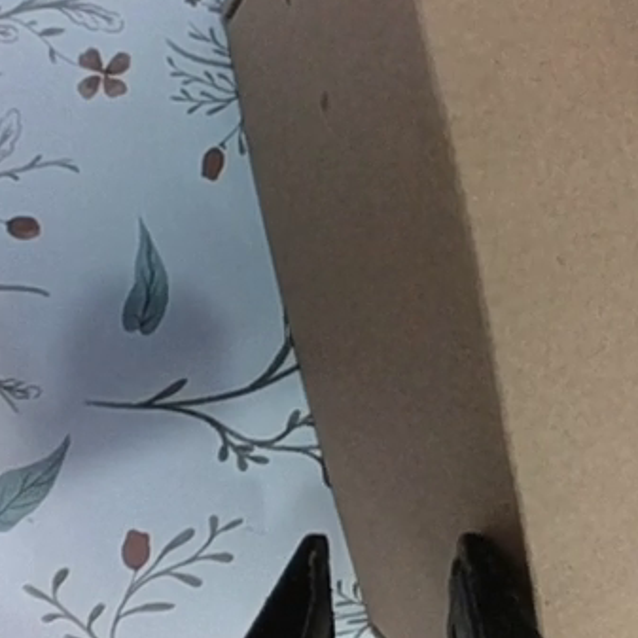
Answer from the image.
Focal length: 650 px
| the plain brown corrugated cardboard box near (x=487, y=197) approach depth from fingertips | 1.3 centimeters |
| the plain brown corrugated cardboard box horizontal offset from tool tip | 1.2 centimeters to the right |
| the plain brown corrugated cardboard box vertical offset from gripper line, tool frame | 5.7 centimeters up |
